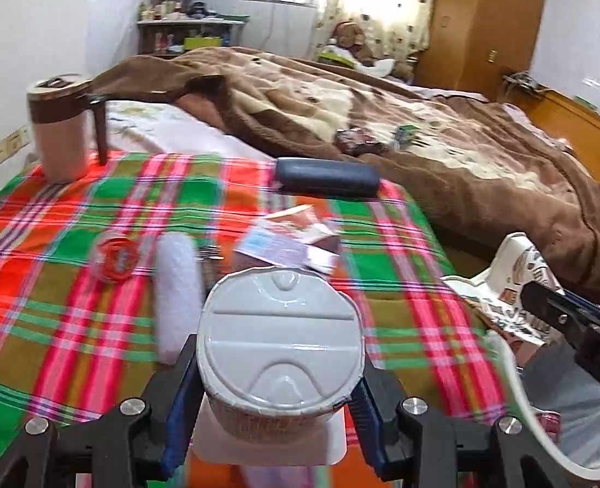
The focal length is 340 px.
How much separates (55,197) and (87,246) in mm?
127

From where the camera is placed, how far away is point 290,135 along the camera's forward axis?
2.409ft

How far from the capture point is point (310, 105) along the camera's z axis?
0.908 m

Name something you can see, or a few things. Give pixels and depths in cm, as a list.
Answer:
- plaid tablecloth (7, 309): 19.5 cm
- white foil lid (280, 347): 8.4 cm
- red lid (114, 258): 24.7 cm

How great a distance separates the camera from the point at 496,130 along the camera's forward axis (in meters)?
1.340

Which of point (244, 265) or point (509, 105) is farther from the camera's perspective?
point (509, 105)

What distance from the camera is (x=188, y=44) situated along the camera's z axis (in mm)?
1985

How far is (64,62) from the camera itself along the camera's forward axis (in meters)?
1.176

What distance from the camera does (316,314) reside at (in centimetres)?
9.2

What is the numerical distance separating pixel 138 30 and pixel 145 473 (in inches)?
103.42

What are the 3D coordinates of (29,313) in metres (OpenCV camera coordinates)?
(-0.216, 0.054, 0.201)

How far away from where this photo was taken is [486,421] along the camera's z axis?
206 mm

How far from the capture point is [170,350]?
0.191m

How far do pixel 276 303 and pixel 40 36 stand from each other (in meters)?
1.679

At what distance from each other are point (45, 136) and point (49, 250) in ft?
0.534

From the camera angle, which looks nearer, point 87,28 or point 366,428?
point 366,428

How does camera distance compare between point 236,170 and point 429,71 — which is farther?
point 429,71

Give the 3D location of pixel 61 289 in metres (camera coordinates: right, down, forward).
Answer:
(-0.198, 0.037, 0.228)
